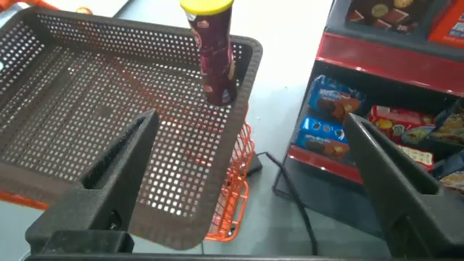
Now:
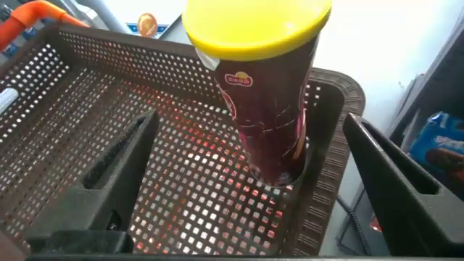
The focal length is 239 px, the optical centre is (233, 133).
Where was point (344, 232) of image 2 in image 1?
[277, 180]
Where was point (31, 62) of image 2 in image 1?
[13, 39]
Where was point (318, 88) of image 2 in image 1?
[240, 47]
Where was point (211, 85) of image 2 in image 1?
[172, 52]
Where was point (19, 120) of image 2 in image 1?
[4, 88]
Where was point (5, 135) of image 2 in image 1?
out of view
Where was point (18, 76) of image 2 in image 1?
[3, 50]
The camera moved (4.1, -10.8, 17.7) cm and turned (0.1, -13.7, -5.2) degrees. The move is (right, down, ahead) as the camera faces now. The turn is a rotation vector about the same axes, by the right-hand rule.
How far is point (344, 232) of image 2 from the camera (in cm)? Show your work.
In image 1: (277, 180)
Lens distortion: small
Without the rotation = (277, 180) rotated by (-0.1, 13.7, 5.2) degrees = (335, 191)
Parallax in y = 191 − 232 = -41 px
Pixels from centre = 191 − 133 = 58 px
Depth = (focal length × move down − pixels from centre × move ahead) ÷ parallax = (239 × (-10.8) − 58 × 17.7) ÷ (-41) = (-2581.2 − 1026.6) ÷ (-41) = -3607.8 ÷ (-41) = 88.0 cm
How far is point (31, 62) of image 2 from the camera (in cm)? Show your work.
In image 1: (13, 39)
Lens distortion: small
Without the rotation = (13, 39) rotated by (-0.1, 13.7, 5.2) degrees = (108, 40)
Parallax in x = 108 − 31 = 77 px
Pixels from centre = 108 − 233 = -125 px
Depth = (focal length × move right − pixels from centre × move ahead) ÷ parallax = (239 × 4.1 − (-125) × 17.7) ÷ 77 = (979.9 − (-2212.5)) ÷ 77 = 3192.4 ÷ 77 = 41.5 cm
